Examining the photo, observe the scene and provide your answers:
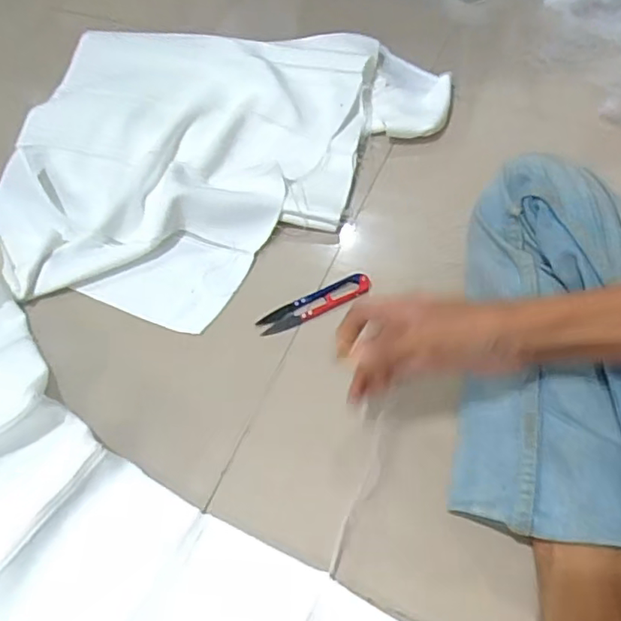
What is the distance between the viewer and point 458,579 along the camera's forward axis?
1.396 ft

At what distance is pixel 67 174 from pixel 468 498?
587 millimetres

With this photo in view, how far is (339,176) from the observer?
2.133ft

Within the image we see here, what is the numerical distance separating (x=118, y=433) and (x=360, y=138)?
0.425 m

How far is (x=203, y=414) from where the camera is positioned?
515mm

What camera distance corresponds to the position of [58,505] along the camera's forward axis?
452mm

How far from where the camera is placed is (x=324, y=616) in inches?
16.12

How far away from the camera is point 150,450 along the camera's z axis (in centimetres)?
49.9

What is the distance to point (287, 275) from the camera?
598 mm

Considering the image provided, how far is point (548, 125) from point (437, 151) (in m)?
0.141

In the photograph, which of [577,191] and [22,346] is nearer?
[577,191]

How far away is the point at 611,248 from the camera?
47.3cm

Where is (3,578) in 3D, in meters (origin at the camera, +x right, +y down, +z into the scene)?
(-0.229, 0.200, 0.430)

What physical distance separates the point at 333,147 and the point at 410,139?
0.095m

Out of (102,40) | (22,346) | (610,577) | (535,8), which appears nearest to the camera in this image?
(610,577)

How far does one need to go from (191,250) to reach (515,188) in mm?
329

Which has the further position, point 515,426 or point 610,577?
point 515,426

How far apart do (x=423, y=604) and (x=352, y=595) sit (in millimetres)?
52

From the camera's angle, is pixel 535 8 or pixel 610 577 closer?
pixel 610 577

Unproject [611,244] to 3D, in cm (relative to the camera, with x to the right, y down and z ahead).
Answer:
(24.7, -5.4, 47.3)

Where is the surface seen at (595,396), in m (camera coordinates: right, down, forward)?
(0.211, 0.063, 0.427)

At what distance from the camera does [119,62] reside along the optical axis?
80.7 centimetres

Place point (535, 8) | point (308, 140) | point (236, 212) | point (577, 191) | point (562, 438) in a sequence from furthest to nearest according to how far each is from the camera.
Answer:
point (535, 8) > point (308, 140) > point (236, 212) > point (577, 191) > point (562, 438)
